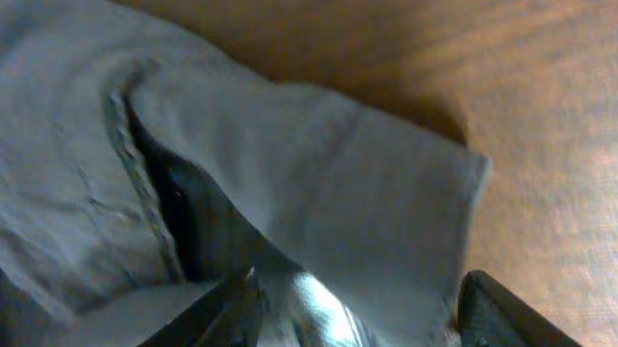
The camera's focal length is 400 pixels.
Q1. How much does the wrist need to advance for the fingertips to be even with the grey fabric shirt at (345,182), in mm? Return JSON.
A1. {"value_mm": 27}

